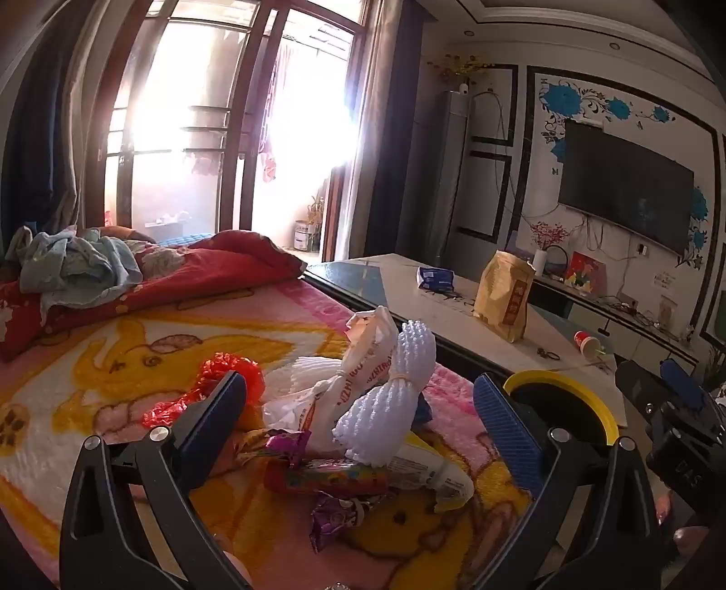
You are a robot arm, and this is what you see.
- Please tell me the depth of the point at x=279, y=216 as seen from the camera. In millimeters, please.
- 2669 millimeters
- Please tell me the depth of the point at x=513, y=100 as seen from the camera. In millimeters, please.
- 1756 millimeters
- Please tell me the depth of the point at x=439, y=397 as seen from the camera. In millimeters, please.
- 330 millimeters
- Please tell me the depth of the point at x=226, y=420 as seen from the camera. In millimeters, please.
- 86 millimeters
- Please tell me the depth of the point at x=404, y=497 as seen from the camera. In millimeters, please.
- 195 millimeters
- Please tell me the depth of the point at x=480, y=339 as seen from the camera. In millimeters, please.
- 785 millimeters
